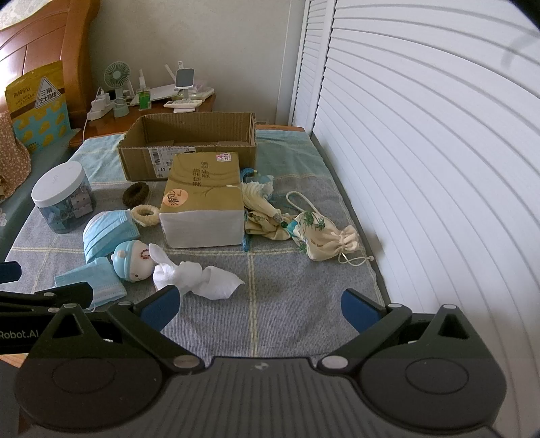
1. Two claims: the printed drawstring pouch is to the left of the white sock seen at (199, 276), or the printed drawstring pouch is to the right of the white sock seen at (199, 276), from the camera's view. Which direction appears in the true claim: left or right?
right
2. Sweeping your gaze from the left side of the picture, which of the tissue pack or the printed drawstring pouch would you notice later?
the printed drawstring pouch
